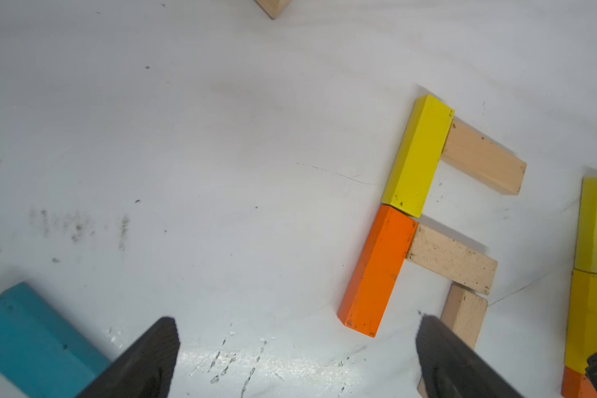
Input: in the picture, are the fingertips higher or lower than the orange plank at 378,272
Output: Lower.
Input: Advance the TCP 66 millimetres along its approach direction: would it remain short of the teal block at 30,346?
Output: No.
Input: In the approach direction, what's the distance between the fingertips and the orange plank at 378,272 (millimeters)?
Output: 94
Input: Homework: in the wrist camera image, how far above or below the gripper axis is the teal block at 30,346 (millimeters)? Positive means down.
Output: +58
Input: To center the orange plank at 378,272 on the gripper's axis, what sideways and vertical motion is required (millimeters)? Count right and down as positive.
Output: [+59, +67]
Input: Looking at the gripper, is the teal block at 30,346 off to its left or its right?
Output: left
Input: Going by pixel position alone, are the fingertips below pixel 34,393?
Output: No.
